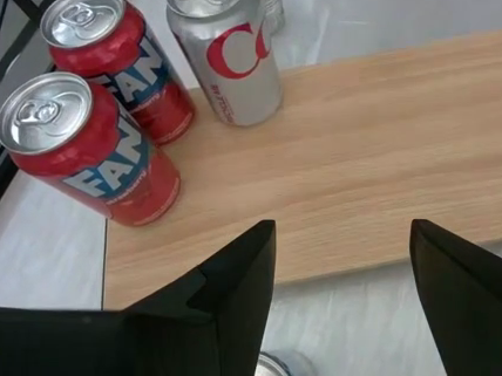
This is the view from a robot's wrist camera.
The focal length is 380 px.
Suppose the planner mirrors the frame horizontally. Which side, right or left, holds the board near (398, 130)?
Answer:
left
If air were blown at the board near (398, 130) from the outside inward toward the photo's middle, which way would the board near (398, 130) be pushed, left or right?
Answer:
left
